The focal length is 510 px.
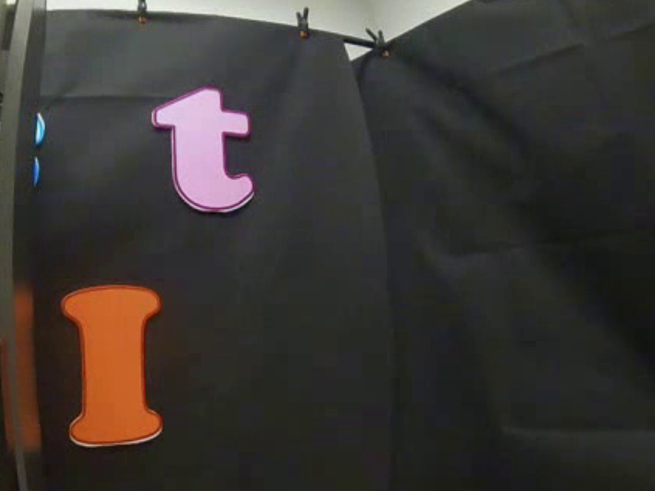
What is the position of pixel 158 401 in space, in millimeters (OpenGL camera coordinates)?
(-146, -157, -399)

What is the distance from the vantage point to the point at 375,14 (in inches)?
38.41

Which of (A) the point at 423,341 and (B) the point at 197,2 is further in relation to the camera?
(B) the point at 197,2

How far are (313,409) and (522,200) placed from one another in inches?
12.24

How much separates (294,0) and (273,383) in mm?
845

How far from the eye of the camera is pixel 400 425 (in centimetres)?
50.9

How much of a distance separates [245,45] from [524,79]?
30.5 cm

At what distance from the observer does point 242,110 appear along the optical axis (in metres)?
0.50

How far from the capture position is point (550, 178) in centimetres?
43.5

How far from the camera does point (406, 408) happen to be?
509mm

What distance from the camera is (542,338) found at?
426mm

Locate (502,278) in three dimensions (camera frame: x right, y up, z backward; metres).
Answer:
(0.172, -0.028, -0.462)

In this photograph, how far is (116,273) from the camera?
0.40 meters

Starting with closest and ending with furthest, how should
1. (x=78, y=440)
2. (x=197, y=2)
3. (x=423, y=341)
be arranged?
1. (x=78, y=440)
2. (x=423, y=341)
3. (x=197, y=2)

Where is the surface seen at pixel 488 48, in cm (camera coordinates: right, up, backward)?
(19.0, 24.1, -48.2)

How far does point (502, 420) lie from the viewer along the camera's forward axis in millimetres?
436

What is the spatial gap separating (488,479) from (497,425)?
2.49 inches

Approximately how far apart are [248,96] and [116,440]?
1.361 feet

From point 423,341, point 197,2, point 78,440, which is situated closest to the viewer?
point 78,440

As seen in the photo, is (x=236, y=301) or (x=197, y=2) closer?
(x=236, y=301)

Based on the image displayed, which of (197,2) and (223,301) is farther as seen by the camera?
(197,2)

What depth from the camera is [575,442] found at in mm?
382

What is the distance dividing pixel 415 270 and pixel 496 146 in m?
0.17
